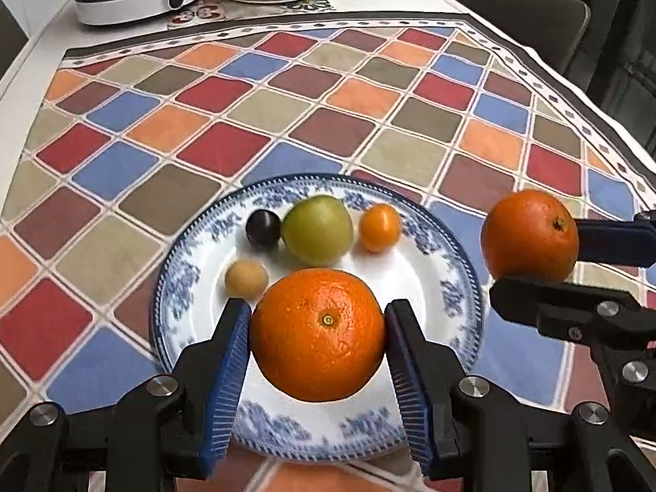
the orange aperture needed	37 mm
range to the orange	102 mm
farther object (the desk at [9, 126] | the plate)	the desk
